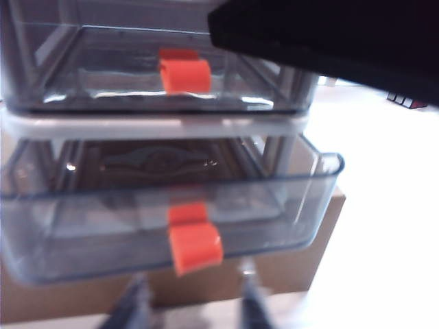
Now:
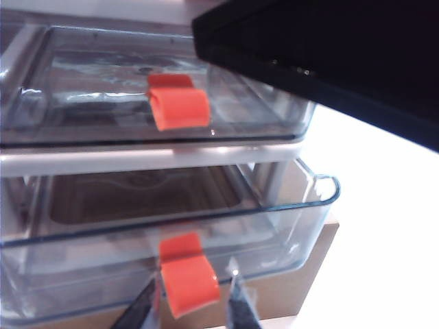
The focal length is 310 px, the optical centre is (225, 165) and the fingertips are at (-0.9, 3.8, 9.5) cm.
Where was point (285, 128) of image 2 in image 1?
[288, 104]
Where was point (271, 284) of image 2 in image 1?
[281, 261]
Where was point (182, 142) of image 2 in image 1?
[190, 114]
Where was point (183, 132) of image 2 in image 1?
[191, 105]
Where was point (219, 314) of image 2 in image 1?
[233, 288]
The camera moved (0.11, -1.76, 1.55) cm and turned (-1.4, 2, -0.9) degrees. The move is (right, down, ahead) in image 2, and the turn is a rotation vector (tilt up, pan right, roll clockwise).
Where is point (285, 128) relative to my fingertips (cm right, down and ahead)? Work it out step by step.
Same point in image 1: (288, 104)
Lens distortion: small
With the camera's turn undone = (288, 104) rotated by (1.4, -2, 0.9) degrees = (278, 97)
Shift in y = 97 - 128 = -31 px
Pixels from centre = 97 - 165 = -68 px
Depth = (focal length * move down - pixels from centre * move ahead) / shift = (310 * (-1.76) - (-68) * 1.55) / (-31) = (-545.6 - (-105.4)) / (-31) = -440.2 / (-31) = 14.2 cm
Right of the camera = (x - centre x) * depth / focal length = (285 - 225) * 14.2 / 310 = 2.7 cm
Down from the camera = (y - centre y) * depth / focal length = (128 - 165) * 14.2 / 310 = -1.7 cm
From the fingertips = (right, down, depth) - fingertips = (2.7, -1.7, 14.2) - (-0.9, 3.8, 9.5) = (3.6, -5.5, 4.7) cm
Would closing now pinch that exact spot? no
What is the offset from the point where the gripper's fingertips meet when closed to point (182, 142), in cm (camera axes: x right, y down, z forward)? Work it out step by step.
Same point in image 1: (190, 114)
Lens distortion: small
With the camera's turn undone = (190, 114) rotated by (1.4, -2, 0.9) degrees = (180, 105)
Shift in y = 105 - 142 = -37 px
Pixels from centre = 105 - 165 = -60 px
Depth = (focal length * move down - pixels from centre * move ahead) / shift = (310 * (-1.76) - (-60) * 1.55) / (-37) = (-545.6 - (-93)) / (-37) = -452.6 / (-37) = 12.2 cm
Right of the camera = (x - centre x) * depth / focal length = (182 - 225) * 12.2 / 310 = -1.7 cm
Down from the camera = (y - centre y) * depth / focal length = (142 - 165) * 12.2 / 310 = -0.9 cm
From the fingertips = (right, down, depth) - fingertips = (-1.7, -0.9, 12.2) - (-0.9, 3.8, 9.5) = (-0.8, -4.7, 2.7) cm
Would closing now pinch that exact spot? no
